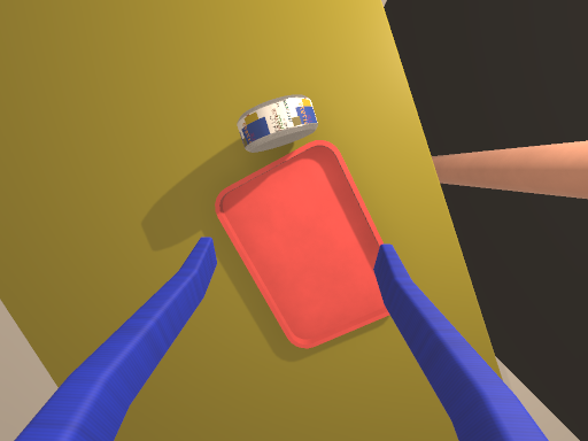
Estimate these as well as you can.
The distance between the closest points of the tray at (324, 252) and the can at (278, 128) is 0.3 in.
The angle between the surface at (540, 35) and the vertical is 0°.
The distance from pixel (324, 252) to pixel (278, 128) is 7.0 in.
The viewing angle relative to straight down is 12°.
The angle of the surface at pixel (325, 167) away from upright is 90°.
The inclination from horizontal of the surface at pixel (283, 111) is 15°.
